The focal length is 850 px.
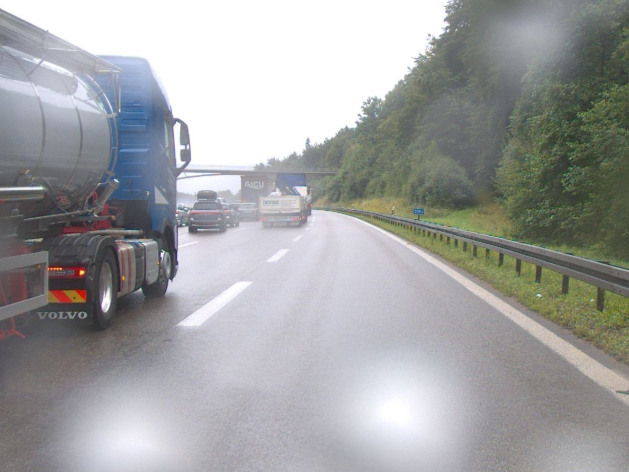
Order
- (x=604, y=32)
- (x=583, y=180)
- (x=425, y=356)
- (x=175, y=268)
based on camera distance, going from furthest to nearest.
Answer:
(x=604, y=32), (x=583, y=180), (x=175, y=268), (x=425, y=356)

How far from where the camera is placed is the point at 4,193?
8.24m

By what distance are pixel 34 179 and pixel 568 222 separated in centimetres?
2783

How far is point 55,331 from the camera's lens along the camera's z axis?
979cm

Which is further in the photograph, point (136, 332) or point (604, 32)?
point (604, 32)

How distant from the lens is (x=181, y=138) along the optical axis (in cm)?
1504

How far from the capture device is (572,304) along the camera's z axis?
12321 mm

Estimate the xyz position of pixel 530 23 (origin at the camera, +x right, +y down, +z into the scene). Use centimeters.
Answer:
(1587, -1490, 6138)

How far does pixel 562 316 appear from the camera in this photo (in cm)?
1119

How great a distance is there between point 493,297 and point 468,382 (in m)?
6.86

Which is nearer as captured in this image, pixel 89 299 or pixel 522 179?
pixel 89 299

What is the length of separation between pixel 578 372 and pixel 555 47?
26.7 meters

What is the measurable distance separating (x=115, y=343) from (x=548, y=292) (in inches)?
276

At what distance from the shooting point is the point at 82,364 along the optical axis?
9.73 m

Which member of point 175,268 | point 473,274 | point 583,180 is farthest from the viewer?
point 583,180

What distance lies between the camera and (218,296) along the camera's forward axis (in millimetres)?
14371

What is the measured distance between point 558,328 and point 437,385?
374 cm

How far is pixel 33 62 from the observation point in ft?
29.0

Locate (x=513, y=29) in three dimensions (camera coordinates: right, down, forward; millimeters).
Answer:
(15260, -15041, 64031)

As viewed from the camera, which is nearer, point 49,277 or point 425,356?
point 425,356

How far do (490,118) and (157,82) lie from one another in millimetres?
61411

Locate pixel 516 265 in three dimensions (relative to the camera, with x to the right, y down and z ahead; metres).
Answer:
(4.64, 0.66, 19.39)

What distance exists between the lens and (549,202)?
33.8m
